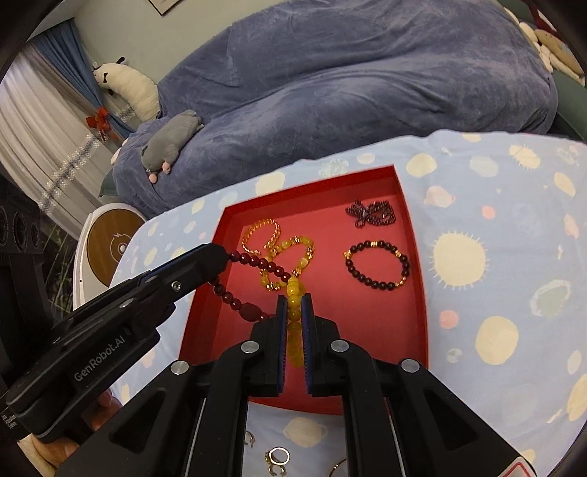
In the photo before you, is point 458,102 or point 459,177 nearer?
point 459,177

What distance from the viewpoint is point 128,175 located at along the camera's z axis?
0.975 metres

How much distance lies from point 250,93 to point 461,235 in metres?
1.214

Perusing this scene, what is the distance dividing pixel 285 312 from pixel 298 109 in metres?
0.783

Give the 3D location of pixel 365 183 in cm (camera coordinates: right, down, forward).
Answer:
(8.4, -7.6, 25.5)

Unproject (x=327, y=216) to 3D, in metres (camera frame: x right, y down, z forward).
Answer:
(0.042, -0.040, 0.293)

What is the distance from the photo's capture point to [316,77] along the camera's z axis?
2.542 ft

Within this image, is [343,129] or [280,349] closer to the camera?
[280,349]

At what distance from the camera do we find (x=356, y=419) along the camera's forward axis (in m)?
0.045

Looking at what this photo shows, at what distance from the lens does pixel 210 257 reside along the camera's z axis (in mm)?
123

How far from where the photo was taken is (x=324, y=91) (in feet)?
2.199

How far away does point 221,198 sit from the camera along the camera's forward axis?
45.1cm

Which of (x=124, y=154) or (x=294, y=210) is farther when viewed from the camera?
(x=124, y=154)

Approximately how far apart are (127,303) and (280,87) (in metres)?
1.169

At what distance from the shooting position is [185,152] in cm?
96.0

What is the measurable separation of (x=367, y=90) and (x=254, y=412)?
0.840 metres

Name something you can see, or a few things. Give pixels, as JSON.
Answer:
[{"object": "dark red bead bracelet", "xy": [241, 290]}, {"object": "yellow bead bracelet", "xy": [295, 323]}]

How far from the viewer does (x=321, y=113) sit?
2.177 feet
